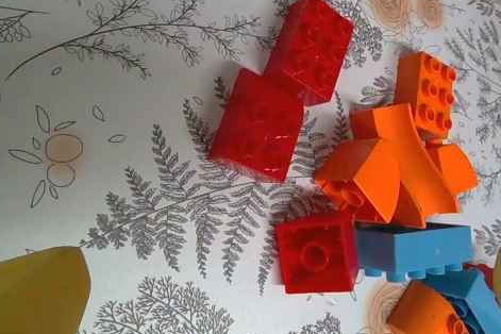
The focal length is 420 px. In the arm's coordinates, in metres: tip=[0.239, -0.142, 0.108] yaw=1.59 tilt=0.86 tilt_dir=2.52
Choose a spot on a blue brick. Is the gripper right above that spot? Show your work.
Blue brick: pixel (398, 251)
Going straight down, the gripper lands at: (160, 234)
Gap right in the picture ≈ 0.108 m
Gap up in the picture ≈ -0.013 m
Picture right, in the arm's axes = (cos(yaw), sin(yaw)) = (cos(1.59), sin(1.59)) = (-0.019, 1.000)
Picture up, in the arm's axes = (-sin(yaw), cos(yaw)) = (-1.000, -0.019)
Move = gap right * picture right + gap up * picture up = 0.108 * (-0.019, 1.000) + (-0.013) * (-1.000, -0.019) = (0.011, 0.108) m
Target = tip + move = (0.239, -0.142) + (0.011, 0.108) = (0.250, -0.034) m
Length of the move = sqrt(0.011^2 + 0.108^2) = 0.109 m
Lined up (within 0.02 m)? 0.109 >= 0.02, so no
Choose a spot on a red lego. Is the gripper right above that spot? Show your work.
Red lego: pixel (313, 44)
Going straight down, the gripper lands at: (160, 234)
Gap right in the picture ≈ 0.065 m
Gap up in the picture ≈ 0.088 m
Picture right, in the arm's axes = (cos(yaw), sin(yaw)) = (cos(1.59), sin(1.59)) = (-0.019, 1.000)
Picture up, in the arm's axes = (-sin(yaw), cos(yaw)) = (-1.000, -0.019)
Move = gap right * picture right + gap up * picture up = 0.065 * (-0.019, 1.000) + 0.088 * (-1.000, -0.019) = (-0.089, 0.063) m
Target = tip + move = (0.239, -0.142) + (-0.089, 0.063) = (0.150, -0.079) m
Length of the move = sqrt((-0.089)^2 + 0.063^2) = 0.109 m
Lined up (within 0.02 m)? 0.109 >= 0.02, so no
